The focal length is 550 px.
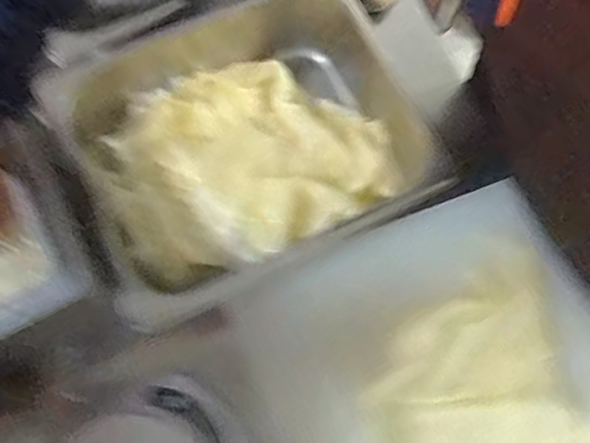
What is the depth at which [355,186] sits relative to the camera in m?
0.572

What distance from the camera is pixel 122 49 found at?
0.555 m

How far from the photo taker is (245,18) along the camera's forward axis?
1.942 ft

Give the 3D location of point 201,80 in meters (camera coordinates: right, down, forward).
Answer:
(-0.102, -0.154, 0.605)

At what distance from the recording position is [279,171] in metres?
0.547

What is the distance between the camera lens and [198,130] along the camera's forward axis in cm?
56.6

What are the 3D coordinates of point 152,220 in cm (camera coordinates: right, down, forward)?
(-13.8, -0.1, 53.9)

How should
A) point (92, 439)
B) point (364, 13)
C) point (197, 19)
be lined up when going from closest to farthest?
point (92, 439)
point (197, 19)
point (364, 13)

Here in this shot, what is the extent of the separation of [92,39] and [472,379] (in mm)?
504

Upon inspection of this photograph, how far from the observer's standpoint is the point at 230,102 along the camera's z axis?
0.593m

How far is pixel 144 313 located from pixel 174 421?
0.117 m

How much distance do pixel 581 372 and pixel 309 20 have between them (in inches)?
18.73

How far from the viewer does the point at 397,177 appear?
23.29 inches

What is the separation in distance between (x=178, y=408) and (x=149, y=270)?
13.6 cm

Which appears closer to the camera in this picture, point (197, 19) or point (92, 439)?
point (92, 439)

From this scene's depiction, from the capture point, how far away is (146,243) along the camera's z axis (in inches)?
21.07

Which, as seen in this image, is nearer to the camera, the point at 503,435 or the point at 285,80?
the point at 503,435

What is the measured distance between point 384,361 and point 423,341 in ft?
0.144

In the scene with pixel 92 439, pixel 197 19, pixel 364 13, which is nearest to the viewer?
pixel 92 439

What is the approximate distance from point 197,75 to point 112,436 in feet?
1.232

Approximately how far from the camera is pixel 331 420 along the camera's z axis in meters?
0.516

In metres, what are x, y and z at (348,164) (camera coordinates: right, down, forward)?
(0.056, -0.060, 0.575)

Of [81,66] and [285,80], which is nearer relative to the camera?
[81,66]
